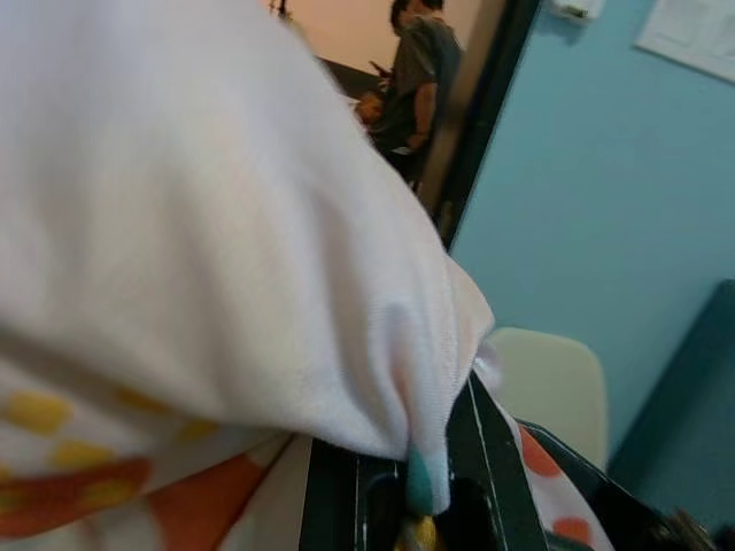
Judging by eye, the surface at (333, 419) is 6.3 centimetres from the camera.
In the real scene, the surface at (315, 451) and the surface at (25, 506) are separated by 6.1 centimetres, point to point.
Along the camera's viewing axis, the surface at (348, 165) is 7.0 centimetres out.
The distance from the camera to the surface at (25, 506) comes out to 8.5 centimetres.
